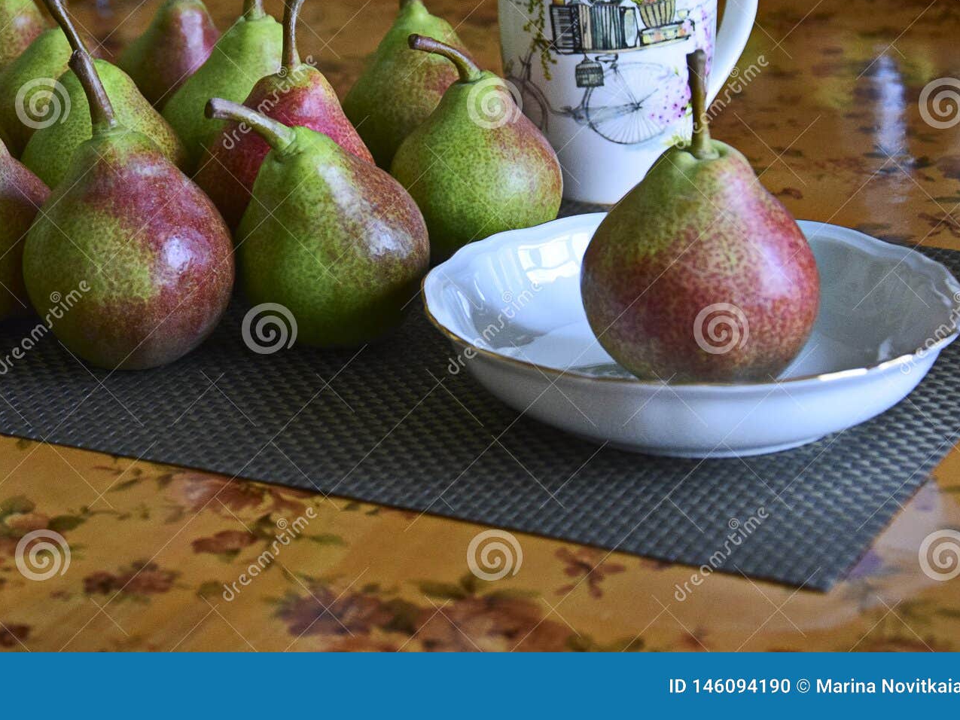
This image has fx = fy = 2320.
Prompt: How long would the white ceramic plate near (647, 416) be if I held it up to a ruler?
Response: Around 171mm.

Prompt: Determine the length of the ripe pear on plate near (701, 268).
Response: Around 104mm.

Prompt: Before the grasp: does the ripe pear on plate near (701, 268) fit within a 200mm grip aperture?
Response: Yes.

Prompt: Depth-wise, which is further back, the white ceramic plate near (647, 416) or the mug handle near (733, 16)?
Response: The mug handle.

